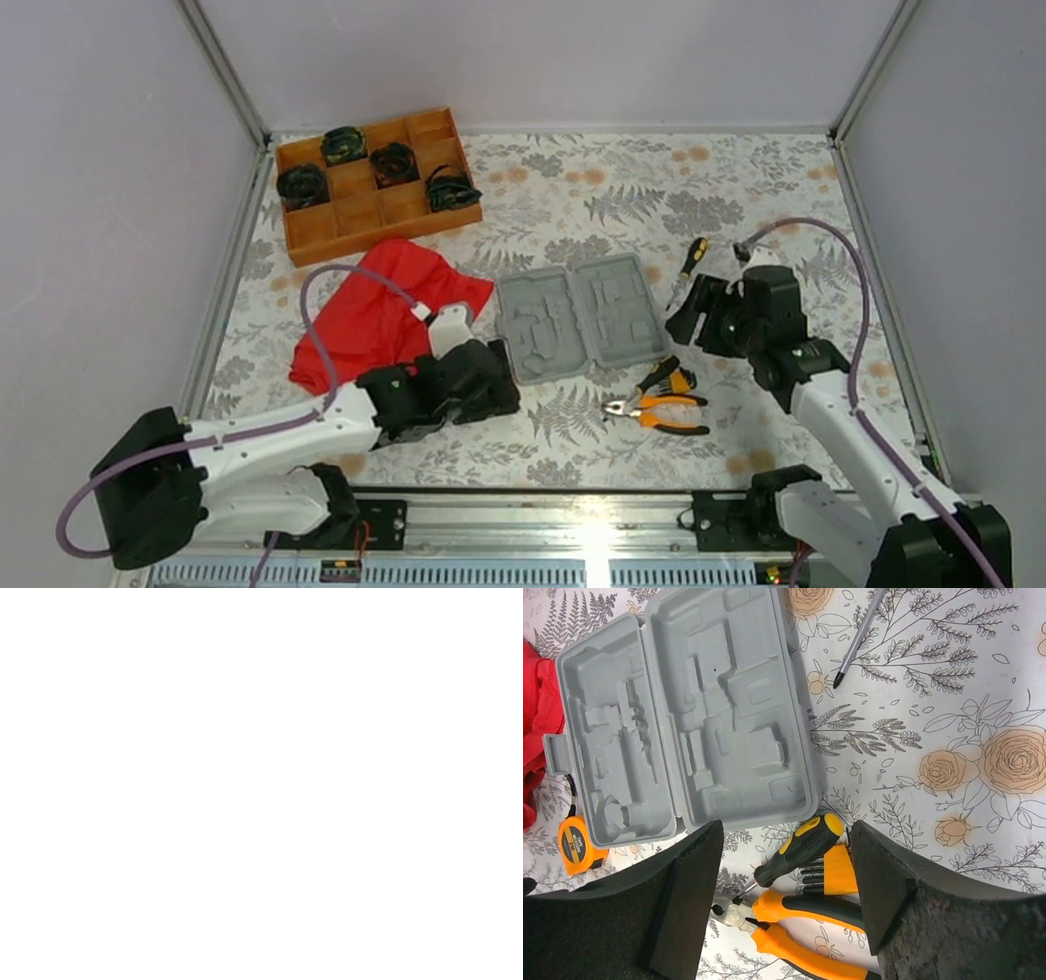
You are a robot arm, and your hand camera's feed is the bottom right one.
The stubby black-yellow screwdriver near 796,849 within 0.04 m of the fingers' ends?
no

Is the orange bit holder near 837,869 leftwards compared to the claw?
no

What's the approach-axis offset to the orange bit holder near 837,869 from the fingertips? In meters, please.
0.021 m

